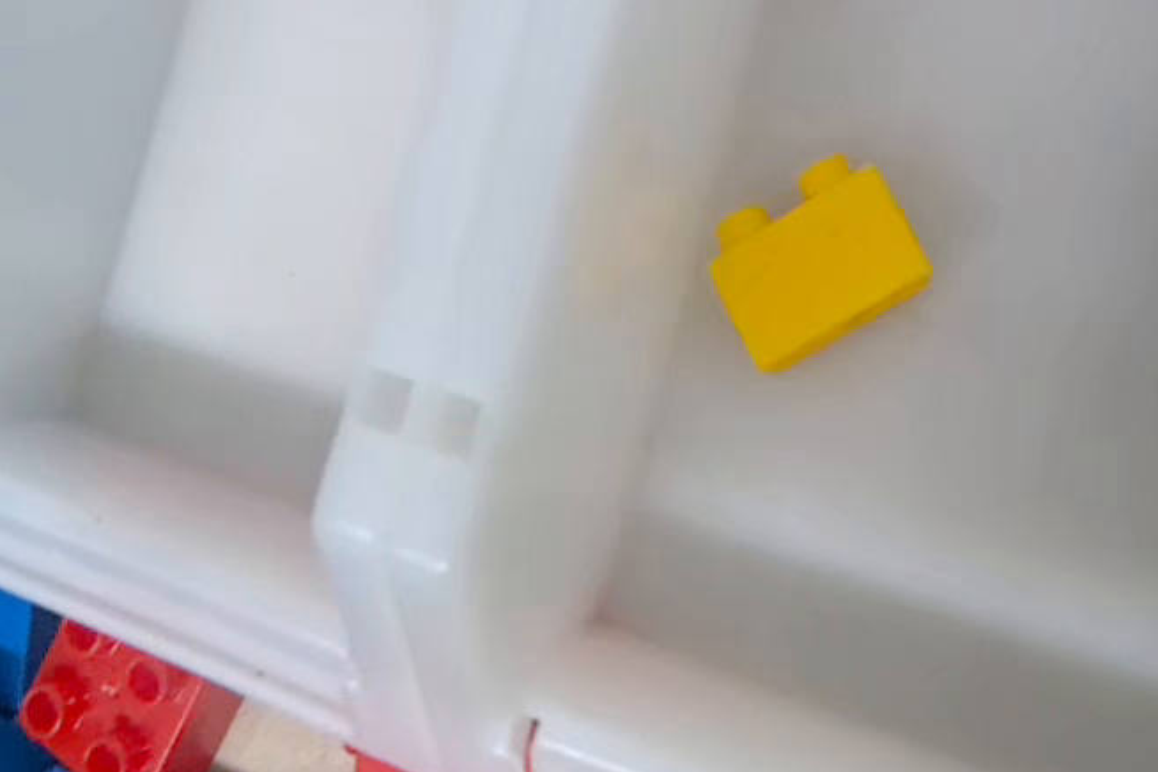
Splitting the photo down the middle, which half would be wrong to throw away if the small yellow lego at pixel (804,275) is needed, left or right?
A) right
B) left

A)

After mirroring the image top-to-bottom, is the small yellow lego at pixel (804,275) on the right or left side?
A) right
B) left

A)

